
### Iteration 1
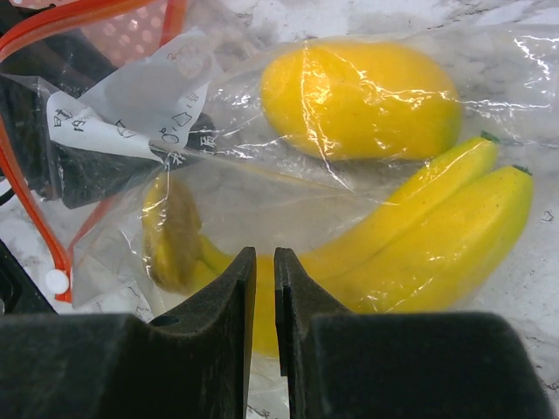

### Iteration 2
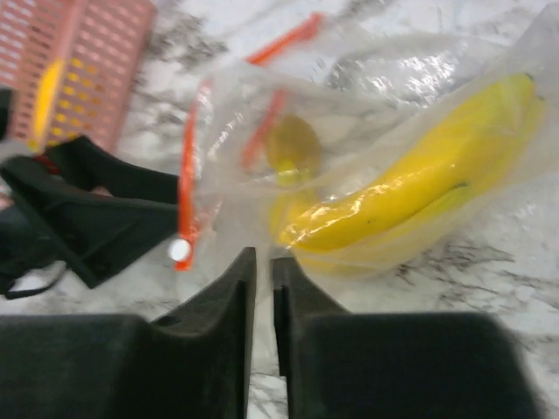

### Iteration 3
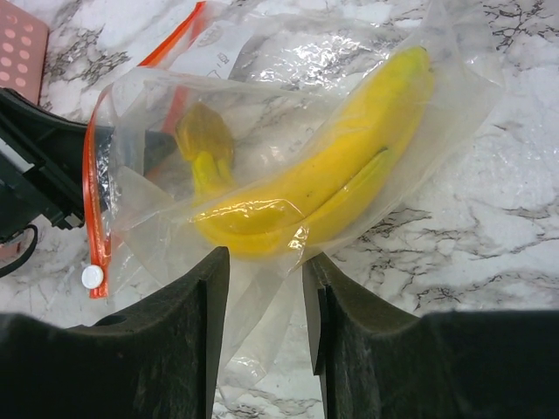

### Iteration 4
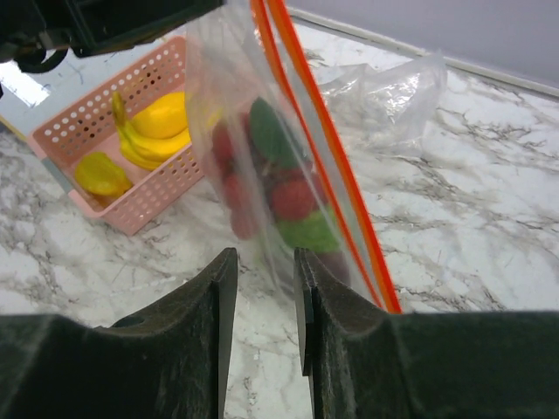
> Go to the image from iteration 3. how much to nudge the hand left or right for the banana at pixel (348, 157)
1.6 in to the right
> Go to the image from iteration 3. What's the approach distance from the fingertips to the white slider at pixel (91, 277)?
1.1 in
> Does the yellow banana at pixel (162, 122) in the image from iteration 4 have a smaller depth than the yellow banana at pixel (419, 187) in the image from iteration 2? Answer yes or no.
no
